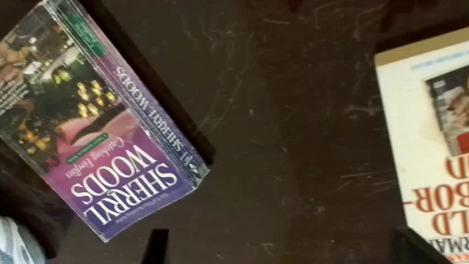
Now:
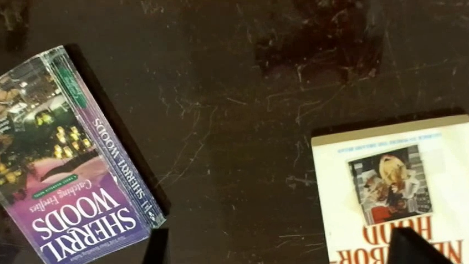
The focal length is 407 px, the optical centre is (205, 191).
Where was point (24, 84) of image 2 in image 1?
[33, 40]
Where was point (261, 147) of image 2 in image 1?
[312, 75]
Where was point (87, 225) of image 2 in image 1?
[126, 185]
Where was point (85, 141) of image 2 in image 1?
[108, 95]
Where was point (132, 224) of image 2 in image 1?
[173, 179]
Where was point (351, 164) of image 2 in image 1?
[429, 83]
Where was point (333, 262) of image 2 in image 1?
[407, 202]
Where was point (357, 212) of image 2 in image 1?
[438, 142]
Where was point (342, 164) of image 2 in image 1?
[418, 84]
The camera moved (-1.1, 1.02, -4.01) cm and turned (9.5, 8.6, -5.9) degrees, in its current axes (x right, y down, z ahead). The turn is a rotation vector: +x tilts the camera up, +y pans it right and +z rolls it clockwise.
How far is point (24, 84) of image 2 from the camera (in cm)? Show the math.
In image 1: (33, 40)
Lens distortion: small
Corrected for the turn = (33, 40) rotated by (-9.5, -8.6, 5.9) degrees = (-19, 85)
Parallax in x = -19 − 24 = -43 px
Pixels from centre = -19 − 205 = -224 px
Depth = (focal length × move right − pixels from centre × move ahead) / parallax = (407 × (-1.1) − (-224) × (-4.01)) / (-43) = (-447.7 − 898.24) / (-43) = -1345.94 / (-43) = 31.3 cm
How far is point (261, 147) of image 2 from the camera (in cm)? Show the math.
In image 1: (312, 75)
Lens distortion: small
Corrected for the turn = (312, 75) rotated by (-9.5, -8.6, 5.9) degrees = (254, 155)
Parallax in y = 155 − 147 = 8 px, too small to triangulate
Depth by eye ≈ 33.3 cm
